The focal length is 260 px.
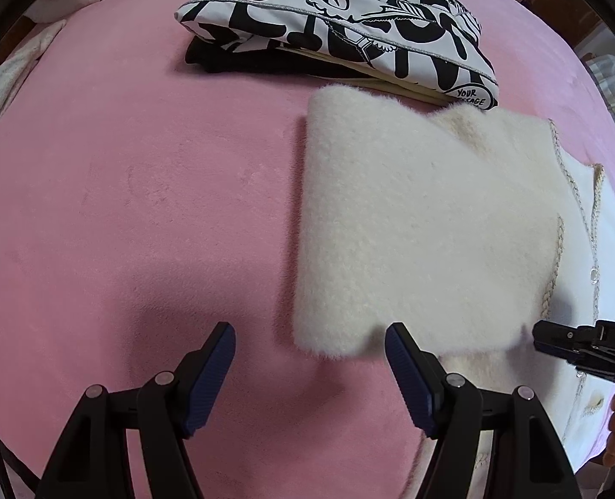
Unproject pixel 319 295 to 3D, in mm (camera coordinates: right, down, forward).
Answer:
(6, 24, 134)

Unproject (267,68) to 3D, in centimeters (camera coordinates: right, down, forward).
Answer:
(-3.7, -16.9, 20.0)

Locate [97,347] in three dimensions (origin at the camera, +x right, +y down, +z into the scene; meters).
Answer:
(-0.169, 0.076, 0.149)

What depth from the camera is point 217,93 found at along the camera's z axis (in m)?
0.194

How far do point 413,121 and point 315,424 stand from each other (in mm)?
231

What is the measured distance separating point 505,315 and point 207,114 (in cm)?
30.3

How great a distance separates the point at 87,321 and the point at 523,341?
385 millimetres

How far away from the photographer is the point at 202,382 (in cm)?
7.5

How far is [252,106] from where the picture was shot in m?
0.195

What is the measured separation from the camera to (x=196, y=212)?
0.574 feet

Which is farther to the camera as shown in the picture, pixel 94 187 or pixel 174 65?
pixel 174 65

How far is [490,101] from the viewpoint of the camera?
0.579 ft

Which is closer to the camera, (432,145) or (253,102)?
(432,145)

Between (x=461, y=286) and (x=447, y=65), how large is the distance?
188mm

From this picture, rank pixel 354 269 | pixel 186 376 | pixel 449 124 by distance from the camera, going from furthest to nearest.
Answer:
pixel 449 124 > pixel 354 269 > pixel 186 376

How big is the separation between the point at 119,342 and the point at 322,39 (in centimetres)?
28.4

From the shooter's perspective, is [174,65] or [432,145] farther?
[174,65]

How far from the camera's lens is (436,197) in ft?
0.519

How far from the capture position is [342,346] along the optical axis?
0.128 metres

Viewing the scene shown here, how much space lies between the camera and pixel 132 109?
18.3 centimetres

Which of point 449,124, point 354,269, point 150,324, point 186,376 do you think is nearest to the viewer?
point 186,376

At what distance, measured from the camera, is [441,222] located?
0.517 feet

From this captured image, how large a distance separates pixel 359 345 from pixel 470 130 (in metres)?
0.211
